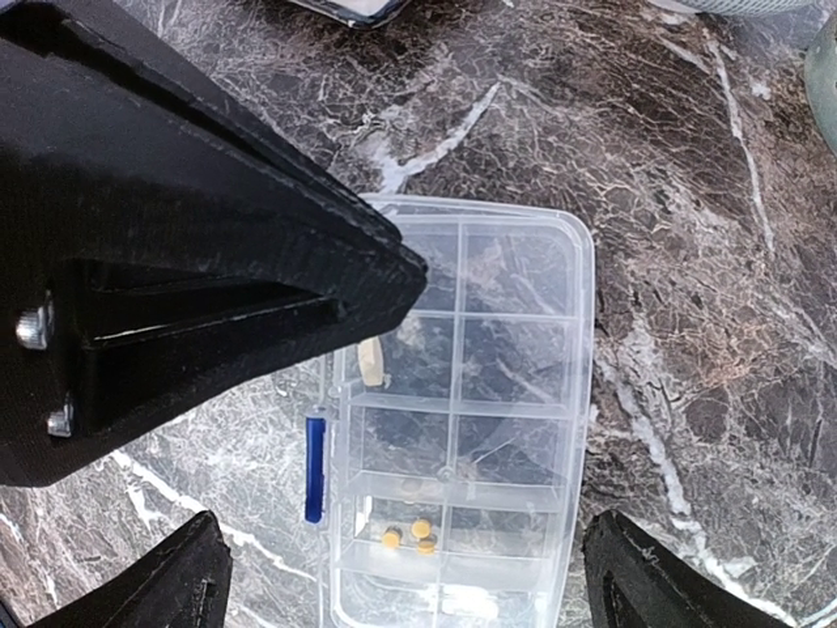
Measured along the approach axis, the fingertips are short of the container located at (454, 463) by 3.5 centimeters.
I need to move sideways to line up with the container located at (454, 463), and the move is 1.4 centimeters right.
